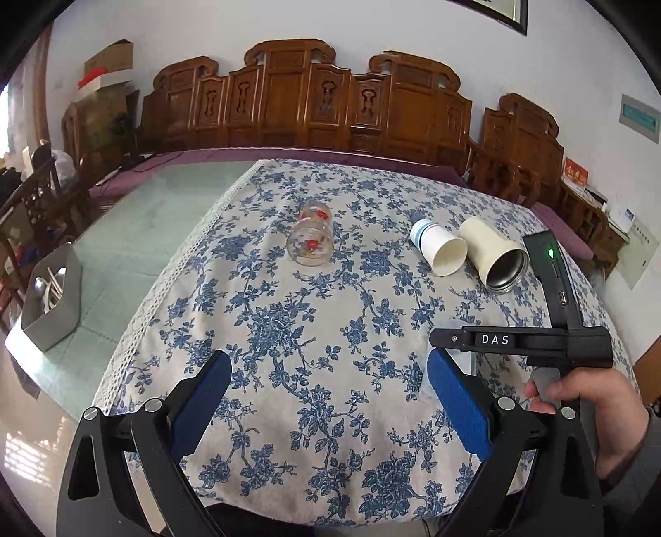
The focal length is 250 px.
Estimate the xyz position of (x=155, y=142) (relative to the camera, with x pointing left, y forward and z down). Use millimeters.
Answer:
(1190, 1235, -941)

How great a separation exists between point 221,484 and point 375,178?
726 millimetres

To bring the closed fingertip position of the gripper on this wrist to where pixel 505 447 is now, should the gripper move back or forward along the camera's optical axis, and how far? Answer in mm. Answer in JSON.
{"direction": "back", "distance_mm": 83}

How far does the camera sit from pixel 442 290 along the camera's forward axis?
35.8 cm

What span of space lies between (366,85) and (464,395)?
1.475 meters

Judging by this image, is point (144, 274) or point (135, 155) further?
point (135, 155)

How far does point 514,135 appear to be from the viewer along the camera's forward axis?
1.048m

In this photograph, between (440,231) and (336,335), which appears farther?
(440,231)

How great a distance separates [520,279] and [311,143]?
1242 millimetres

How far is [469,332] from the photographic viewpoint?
0.170 meters

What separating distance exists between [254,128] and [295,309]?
132.7 cm

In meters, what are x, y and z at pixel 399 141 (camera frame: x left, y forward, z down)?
(-0.378, 1.195, -0.758)

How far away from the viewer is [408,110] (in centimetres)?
110.8

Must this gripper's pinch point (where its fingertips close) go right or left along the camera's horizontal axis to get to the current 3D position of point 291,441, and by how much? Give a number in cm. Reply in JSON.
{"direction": "left", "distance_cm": 3.5}

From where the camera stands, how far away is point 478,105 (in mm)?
1042

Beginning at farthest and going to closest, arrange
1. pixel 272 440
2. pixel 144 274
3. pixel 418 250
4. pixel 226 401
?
pixel 418 250, pixel 144 274, pixel 226 401, pixel 272 440

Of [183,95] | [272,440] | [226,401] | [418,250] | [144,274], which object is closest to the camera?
[272,440]

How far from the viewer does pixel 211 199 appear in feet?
1.685

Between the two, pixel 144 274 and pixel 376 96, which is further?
pixel 376 96

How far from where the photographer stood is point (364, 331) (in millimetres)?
295

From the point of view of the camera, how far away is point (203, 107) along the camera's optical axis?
113.9 cm

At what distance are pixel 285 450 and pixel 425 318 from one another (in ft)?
0.757

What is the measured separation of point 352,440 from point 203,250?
13.68 inches

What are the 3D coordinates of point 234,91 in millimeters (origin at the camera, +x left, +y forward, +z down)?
(558, 1094, -1099)

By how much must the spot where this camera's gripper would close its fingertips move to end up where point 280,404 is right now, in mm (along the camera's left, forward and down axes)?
(48, 92, 85)

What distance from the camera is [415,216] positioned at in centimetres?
52.0

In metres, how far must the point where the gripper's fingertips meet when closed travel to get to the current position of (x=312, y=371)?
0.134
